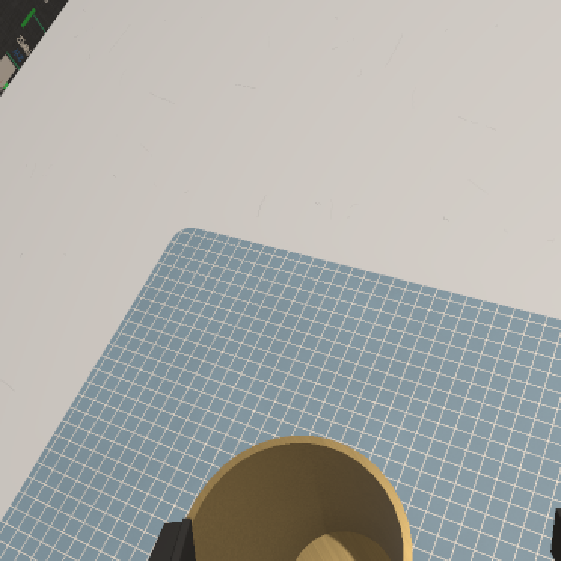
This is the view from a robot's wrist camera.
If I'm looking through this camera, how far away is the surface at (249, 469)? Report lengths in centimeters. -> About 25.9 centimeters.
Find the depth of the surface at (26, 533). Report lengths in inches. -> About 14.6 inches.
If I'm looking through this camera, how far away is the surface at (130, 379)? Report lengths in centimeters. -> About 40.7 centimeters.
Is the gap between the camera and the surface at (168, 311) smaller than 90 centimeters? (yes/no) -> Yes.
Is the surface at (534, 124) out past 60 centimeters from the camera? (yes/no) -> No.
